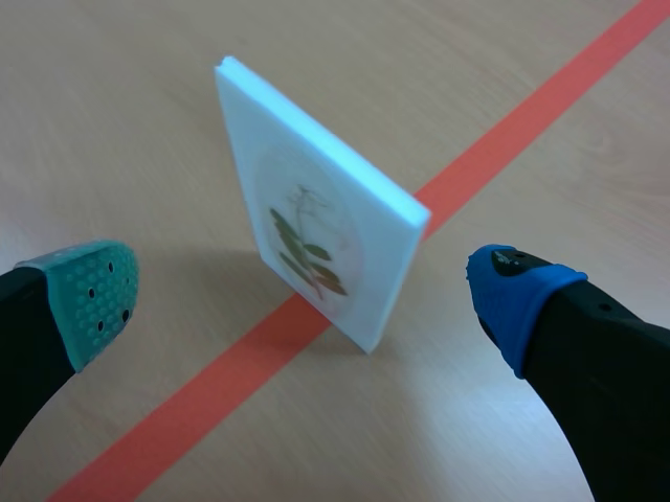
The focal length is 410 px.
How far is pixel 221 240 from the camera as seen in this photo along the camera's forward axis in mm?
189

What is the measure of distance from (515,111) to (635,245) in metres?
0.095

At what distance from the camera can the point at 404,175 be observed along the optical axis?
20.9 centimetres

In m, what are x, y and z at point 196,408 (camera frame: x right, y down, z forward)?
(-0.056, 0.061, 0.157)

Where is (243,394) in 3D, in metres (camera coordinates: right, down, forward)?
(-0.038, 0.057, 0.160)

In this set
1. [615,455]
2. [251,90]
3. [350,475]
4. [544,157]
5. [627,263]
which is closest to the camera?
[615,455]

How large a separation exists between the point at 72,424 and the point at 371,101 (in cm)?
20.6

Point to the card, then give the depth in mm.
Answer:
(314,235), 119 mm

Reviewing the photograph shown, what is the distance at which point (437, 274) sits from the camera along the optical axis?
18.5 cm

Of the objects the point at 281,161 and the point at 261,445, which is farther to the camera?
the point at 261,445

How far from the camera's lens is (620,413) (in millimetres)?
66

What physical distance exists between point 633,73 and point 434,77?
0.126m

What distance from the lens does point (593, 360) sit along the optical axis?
7.2cm

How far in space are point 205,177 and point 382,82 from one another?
115mm

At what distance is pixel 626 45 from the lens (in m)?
0.261

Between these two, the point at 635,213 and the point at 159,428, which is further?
the point at 635,213

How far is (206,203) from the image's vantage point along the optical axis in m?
0.198

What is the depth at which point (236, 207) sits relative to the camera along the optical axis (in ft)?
0.646
